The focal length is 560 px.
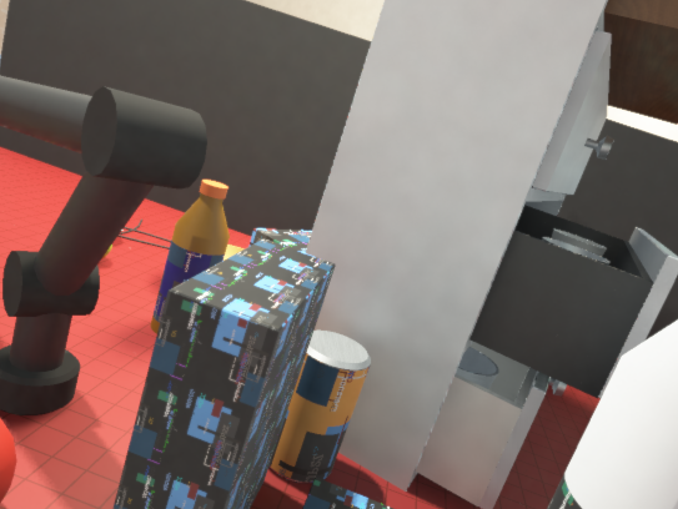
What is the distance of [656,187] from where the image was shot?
1057mm

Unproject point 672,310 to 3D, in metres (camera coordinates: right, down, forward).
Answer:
(0.668, 0.111, 1.096)

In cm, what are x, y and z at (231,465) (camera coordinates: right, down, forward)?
(-5.7, 11.2, 29.5)

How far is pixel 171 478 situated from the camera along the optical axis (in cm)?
30.3

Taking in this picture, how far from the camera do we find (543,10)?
0.43 metres

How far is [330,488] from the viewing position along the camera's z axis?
0.43 metres

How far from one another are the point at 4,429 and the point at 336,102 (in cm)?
90.4

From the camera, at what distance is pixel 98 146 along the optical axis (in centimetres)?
33.5

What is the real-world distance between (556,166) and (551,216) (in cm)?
46.7

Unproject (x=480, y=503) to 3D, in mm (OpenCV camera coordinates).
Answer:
(131, 231, 509)

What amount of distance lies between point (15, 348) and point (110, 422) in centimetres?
9.9

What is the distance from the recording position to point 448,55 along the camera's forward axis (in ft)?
1.53

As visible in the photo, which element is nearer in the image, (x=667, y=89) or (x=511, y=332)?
(x=511, y=332)

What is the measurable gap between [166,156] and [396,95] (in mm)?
229

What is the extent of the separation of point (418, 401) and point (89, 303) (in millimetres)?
298

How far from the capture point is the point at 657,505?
0.873ft

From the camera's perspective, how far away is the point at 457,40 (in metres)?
0.46

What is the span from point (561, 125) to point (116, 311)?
1.777 ft

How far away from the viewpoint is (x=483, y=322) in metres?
0.49
